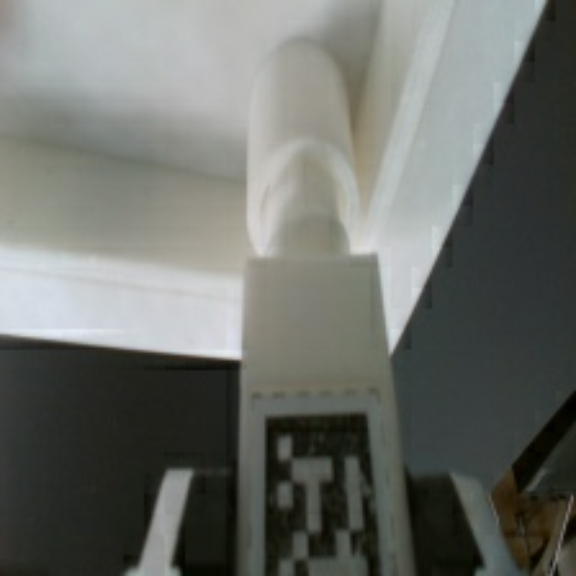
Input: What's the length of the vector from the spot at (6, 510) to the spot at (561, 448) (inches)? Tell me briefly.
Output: About 40.1 inches, straight-line.
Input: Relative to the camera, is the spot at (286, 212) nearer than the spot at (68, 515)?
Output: Yes
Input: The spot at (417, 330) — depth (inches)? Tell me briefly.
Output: The spot at (417, 330) sits about 7.9 inches away.
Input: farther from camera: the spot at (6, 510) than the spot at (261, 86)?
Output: Yes
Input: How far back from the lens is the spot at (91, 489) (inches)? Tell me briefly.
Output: 10.0 inches, roughly.
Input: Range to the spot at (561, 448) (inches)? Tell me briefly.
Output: Estimated at 35.5 inches.
